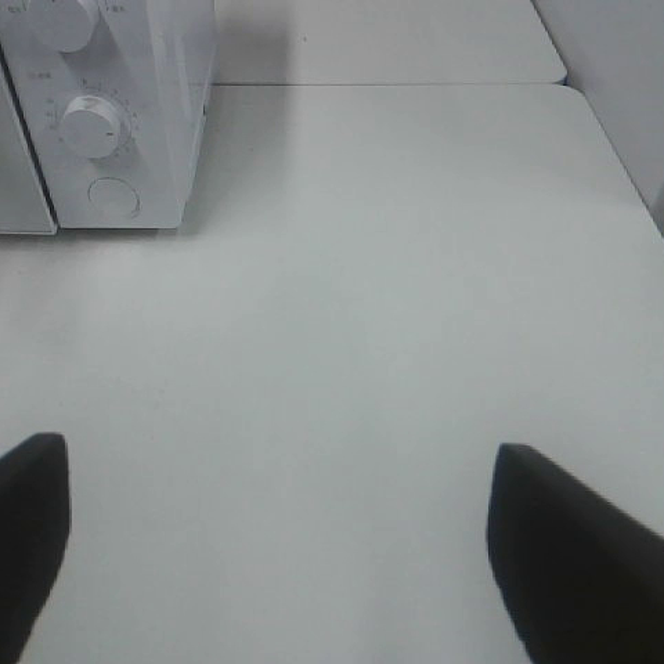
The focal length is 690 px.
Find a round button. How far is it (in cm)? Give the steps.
Pixel: (62, 24)
Opposite edges: (31, 26), (96, 26)
Apparent span = 96 - 31 = 65 px
Real span: about 3.6 cm
Distance from the camera = focal length * real span / apparent span = 690 * 3.6 / 65 = 38.2 cm
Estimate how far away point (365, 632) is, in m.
0.328
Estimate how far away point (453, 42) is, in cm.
74.4
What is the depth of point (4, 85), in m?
0.440
